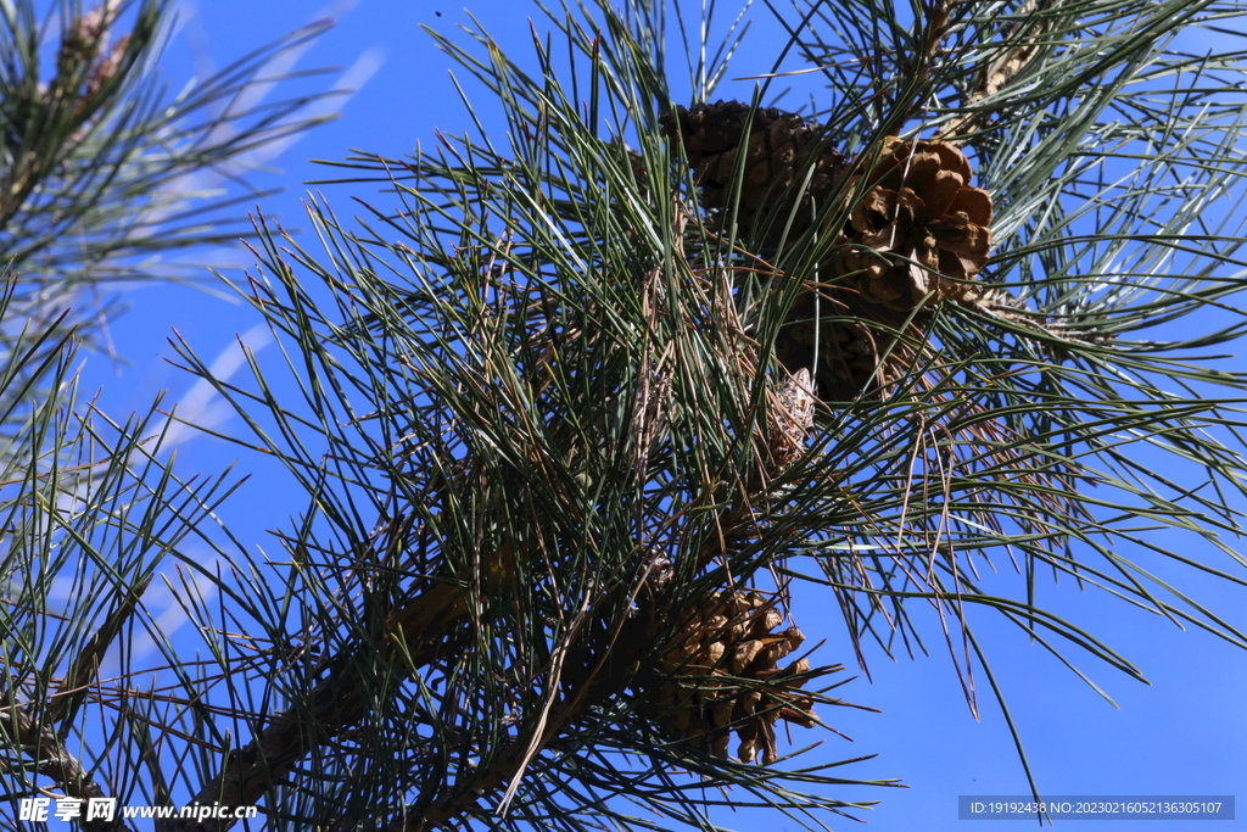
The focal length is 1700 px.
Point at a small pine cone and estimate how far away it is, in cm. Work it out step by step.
Position in the image: (761, 162)
Edges: (665, 115), (825, 197)
Apparent span = √((825 - 665)² + (197 - 115)²) = 180 px
Real span ≈ 5.5 cm
Distance from the camera = focal length · real span / apparent span = 1700 · 5.5 / 180 = 51.9 cm
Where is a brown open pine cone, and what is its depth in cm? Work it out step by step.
Position in the image: (916, 227)
Edges: (887, 308), (943, 143)
Apparent span = √((943 - 887)² + (308 - 143)²) = 174 px
Real span ≈ 5.2 cm
Distance from the camera = focal length · real span / apparent span = 1700 · 5.2 / 174 = 50.8 cm
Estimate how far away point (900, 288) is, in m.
0.498
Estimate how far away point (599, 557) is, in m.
0.448
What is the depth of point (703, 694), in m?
0.473
